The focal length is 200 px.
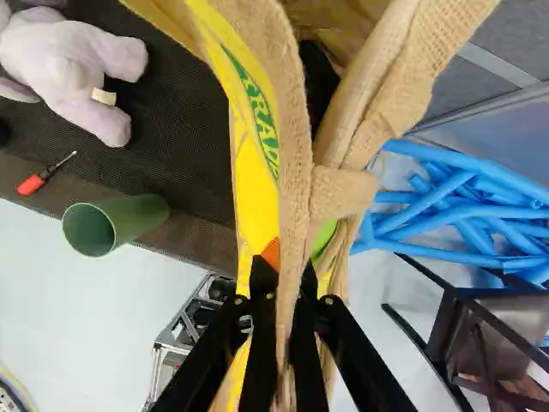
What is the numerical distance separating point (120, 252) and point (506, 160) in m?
1.938

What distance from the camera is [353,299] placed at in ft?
4.036

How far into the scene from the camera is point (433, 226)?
96.9 cm

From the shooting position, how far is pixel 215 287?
3.482 ft

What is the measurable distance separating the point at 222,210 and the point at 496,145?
3.292 ft

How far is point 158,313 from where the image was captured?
1.247 meters

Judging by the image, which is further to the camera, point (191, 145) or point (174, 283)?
point (174, 283)

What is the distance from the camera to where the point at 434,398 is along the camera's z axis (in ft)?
4.606

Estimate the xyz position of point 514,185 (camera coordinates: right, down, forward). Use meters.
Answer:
(0.990, -0.120, 0.846)

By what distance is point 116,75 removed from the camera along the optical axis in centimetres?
35.6

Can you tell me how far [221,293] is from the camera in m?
1.047

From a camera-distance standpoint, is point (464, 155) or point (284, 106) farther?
point (464, 155)

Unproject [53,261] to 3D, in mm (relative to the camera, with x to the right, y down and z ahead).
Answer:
(-1352, 280, 1176)

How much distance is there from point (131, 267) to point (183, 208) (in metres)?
1.027

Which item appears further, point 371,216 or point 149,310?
point 149,310

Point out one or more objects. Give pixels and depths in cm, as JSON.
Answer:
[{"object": "bag", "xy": [258, 184], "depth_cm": 22.9}]

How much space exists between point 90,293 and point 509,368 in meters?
2.134

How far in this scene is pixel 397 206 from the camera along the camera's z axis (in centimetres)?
109.3
